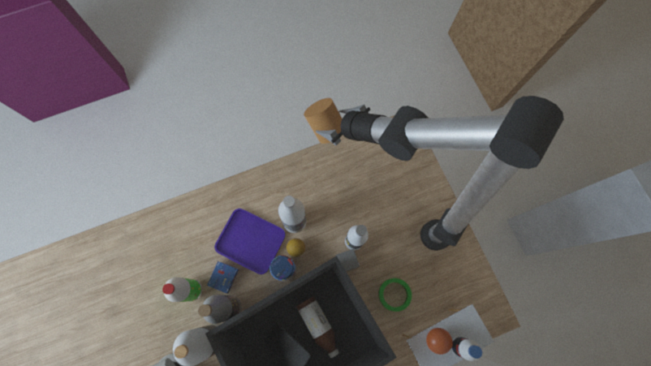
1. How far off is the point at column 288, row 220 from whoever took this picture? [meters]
1.15m
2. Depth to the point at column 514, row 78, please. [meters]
2.19m
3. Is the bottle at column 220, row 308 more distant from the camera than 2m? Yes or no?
no
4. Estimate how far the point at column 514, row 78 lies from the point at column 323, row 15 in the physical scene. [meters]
1.25m
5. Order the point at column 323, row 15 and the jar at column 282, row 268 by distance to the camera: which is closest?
the jar at column 282, row 268
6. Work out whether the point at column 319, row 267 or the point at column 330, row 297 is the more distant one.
the point at column 330, row 297
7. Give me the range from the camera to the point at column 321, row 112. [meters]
1.00m
